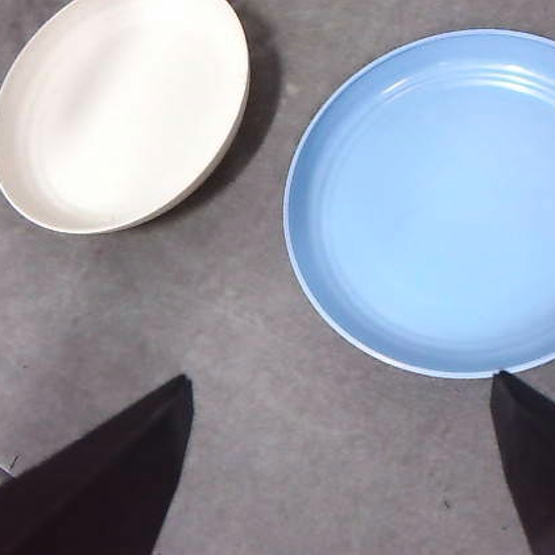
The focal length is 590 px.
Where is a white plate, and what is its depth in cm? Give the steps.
Pixel: (121, 99)
Opposite edges: (16, 210), (226, 0)
Size in the image = sqrt((226 - 16)^2 + (210 - 0)^2) = 297 px
Actual size ≈ 19.7 cm
Distance from the camera = focal length * actual size / size in the image = 590 * 19.7 / 297 = 39.1 cm
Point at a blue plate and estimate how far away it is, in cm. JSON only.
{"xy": [475, 198], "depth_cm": 33.8}
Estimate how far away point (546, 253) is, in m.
0.32
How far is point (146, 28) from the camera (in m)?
0.44
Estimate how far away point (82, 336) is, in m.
0.39
